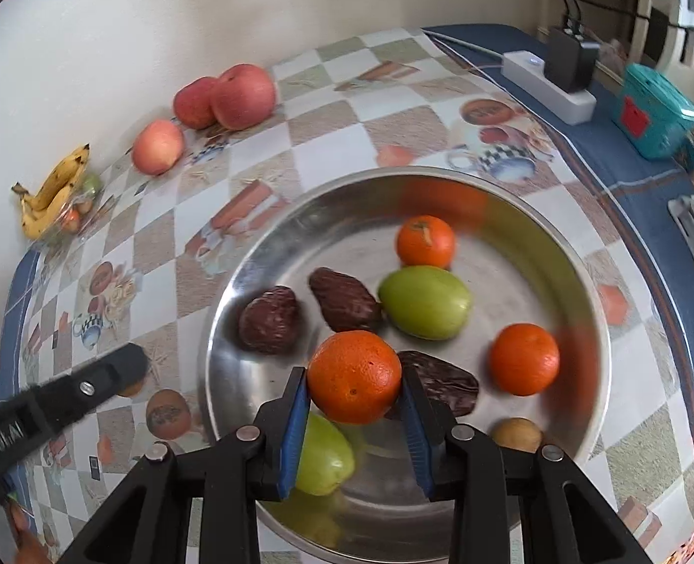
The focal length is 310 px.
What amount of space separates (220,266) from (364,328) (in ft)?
0.451

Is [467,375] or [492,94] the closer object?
[467,375]

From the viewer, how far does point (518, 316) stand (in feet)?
0.541

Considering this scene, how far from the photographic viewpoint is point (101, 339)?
0.804 feet

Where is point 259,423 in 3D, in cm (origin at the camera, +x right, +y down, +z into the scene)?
(-2.7, 4.3, 8.4)

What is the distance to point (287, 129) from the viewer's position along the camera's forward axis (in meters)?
0.283

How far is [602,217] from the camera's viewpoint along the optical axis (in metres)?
0.172

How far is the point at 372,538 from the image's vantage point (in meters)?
0.118

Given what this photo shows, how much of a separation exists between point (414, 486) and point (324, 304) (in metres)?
0.117

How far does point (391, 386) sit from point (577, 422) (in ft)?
0.359

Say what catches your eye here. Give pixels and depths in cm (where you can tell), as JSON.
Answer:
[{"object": "steel bowl", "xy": [273, 234], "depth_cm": 19.6}, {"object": "white power strip", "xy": [547, 86], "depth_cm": 21.9}, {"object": "small brown fruit", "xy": [517, 435], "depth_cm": 12.3}, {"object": "teal box", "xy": [652, 111]}, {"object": "orange", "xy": [355, 376], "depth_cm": 10.2}]

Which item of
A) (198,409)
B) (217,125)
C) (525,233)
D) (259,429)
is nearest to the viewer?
(259,429)

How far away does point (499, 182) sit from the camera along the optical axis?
207mm

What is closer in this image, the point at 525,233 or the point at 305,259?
the point at 525,233

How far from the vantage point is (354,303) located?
16.1 cm

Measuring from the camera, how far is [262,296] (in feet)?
0.602

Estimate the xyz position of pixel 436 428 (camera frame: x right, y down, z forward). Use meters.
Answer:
(0.026, 0.043, 0.080)

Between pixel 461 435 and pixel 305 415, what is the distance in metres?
0.056
